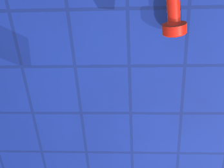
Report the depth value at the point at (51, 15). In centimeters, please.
19.0 centimeters
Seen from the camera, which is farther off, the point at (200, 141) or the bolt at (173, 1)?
The point at (200, 141)
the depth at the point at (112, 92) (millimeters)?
209 millimeters
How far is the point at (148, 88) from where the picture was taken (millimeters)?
205 millimeters
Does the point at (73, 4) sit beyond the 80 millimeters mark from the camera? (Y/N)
Y
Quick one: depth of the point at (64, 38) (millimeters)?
196 millimeters
